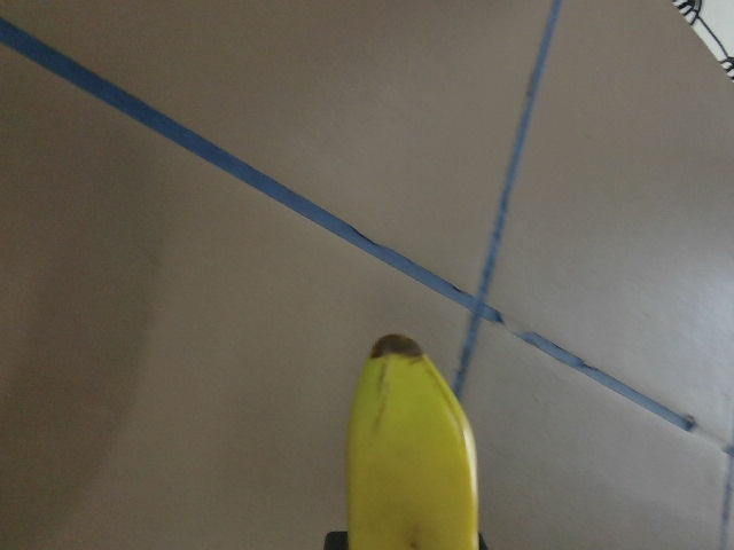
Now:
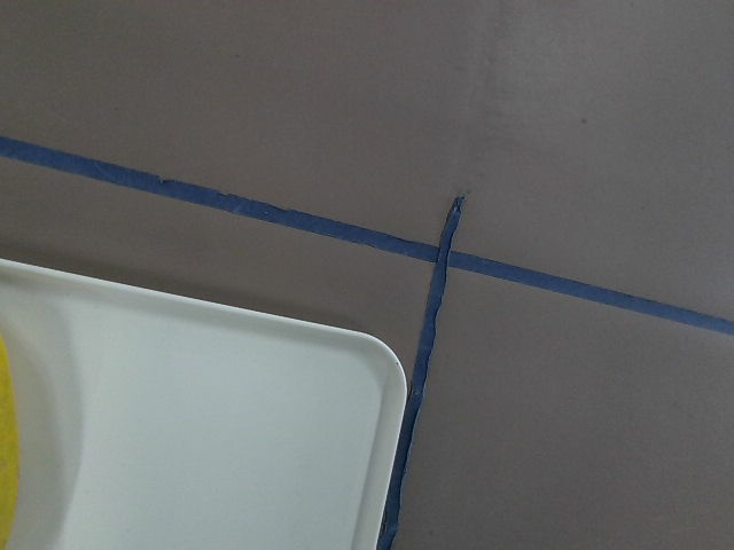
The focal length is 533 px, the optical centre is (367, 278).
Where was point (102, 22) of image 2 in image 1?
out of view
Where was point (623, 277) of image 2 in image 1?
[86, 45]
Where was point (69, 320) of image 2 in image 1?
out of view
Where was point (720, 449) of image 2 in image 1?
[201, 327]
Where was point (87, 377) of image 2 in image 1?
out of view
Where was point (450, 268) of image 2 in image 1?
out of view
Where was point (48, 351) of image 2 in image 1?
out of view
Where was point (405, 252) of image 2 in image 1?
out of view
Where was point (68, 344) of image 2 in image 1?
out of view
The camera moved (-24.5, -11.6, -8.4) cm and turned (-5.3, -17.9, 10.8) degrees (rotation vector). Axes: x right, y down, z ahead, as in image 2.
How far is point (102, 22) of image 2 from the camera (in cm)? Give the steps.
Match in image 1: out of view, so can't triangulate
Depth by eye: about 28.2 cm
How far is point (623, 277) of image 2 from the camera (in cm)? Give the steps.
Match in image 1: (86, 45)
Lens distortion: small
Corrected for the turn = (86, 45) rotated by (5.3, 17.9, -10.8) degrees = (228, 53)
Disparity in x = 228 - 623 = -395 px
Pixels from centre = 228 - 367 = -139 px
Depth = (focal length * move right - pixels from centre * move ahead) / disparity = (533 * (-24.5) - (-139) * (-8.4)) / (-395) = (-13058.5 - 1167.6) / (-395) = -14226.1 / (-395) = 36.0 cm
